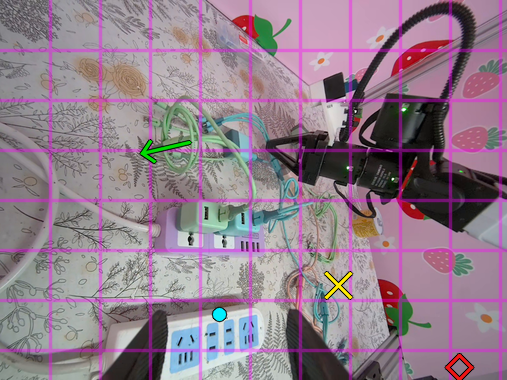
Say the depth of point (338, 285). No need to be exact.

521 mm

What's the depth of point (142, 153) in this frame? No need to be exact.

252 mm

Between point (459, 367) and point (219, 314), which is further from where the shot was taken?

point (459, 367)

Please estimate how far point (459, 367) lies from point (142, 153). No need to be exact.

908 mm

